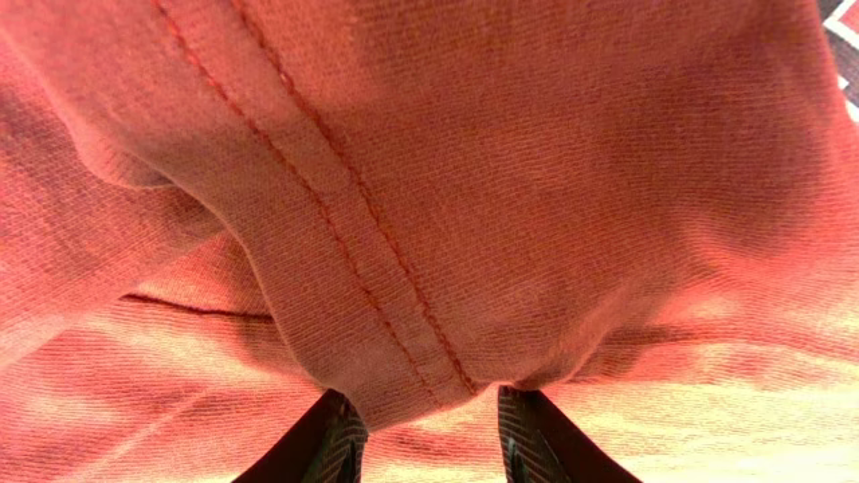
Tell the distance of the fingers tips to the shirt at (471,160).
approximately 2.2 inches
